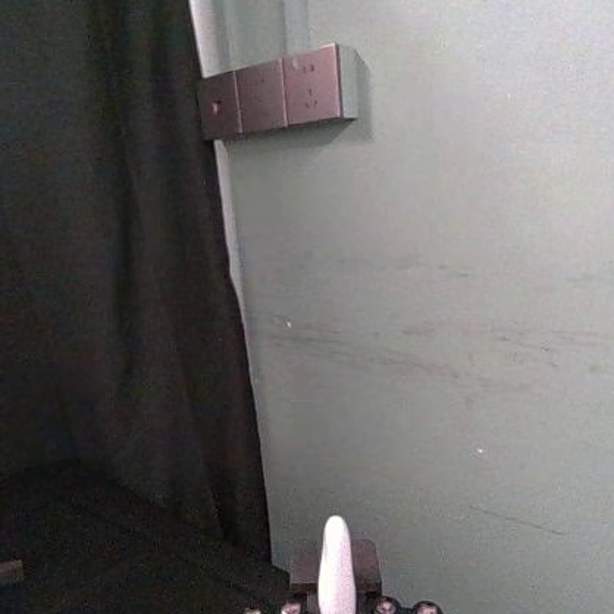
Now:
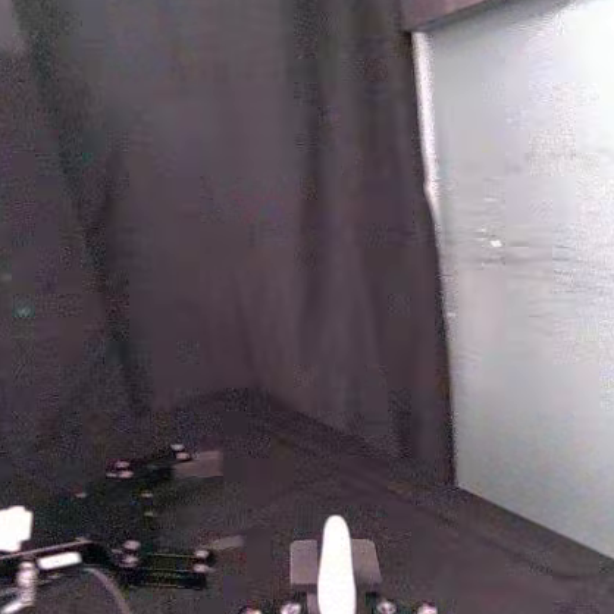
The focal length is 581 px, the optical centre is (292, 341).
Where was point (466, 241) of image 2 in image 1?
[265, 320]
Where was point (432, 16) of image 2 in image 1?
[227, 133]
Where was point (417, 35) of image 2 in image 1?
[218, 143]
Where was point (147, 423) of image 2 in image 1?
out of view
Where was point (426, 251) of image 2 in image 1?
[232, 329]
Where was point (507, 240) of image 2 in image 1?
[296, 322]
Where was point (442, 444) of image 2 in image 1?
[254, 496]
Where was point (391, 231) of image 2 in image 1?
[200, 311]
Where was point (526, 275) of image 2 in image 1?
[314, 353]
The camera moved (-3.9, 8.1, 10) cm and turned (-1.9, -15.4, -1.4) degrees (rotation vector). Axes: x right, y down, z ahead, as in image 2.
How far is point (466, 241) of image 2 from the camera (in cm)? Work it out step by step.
Same point in image 1: (265, 320)
Lens distortion: small
With the camera's turn undone = (265, 320) rotated by (1.9, 15.4, 1.4) degrees = (424, 301)
Disparity in y = 301 - 241 = 60 px
Pixels from centre = 301 - 341 = -40 px
Depth = (focal length * move down - pixels from centre * move ahead) / disparity = (581 * 8.1 - (-40) * 10) / 60 = (4706.1 - (-400)) / 60 = 5106.1 / 60 = 85.1 cm
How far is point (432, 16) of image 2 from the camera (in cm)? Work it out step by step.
Same point in image 1: (227, 133)
Lens distortion: small
With the camera's turn undone = (227, 133) rotated by (1.9, 15.4, 1.4) degrees = (390, 110)
Disparity in y = 110 - 16 = 94 px
Pixels from centre = 110 - 341 = -231 px
Depth = (focal length * move down - pixels from centre * move ahead) / disparity = (581 * 8.1 - (-231) * 10) / 94 = (4706.1 - (-2310)) / 94 = 7016.1 / 94 = 74.6 cm
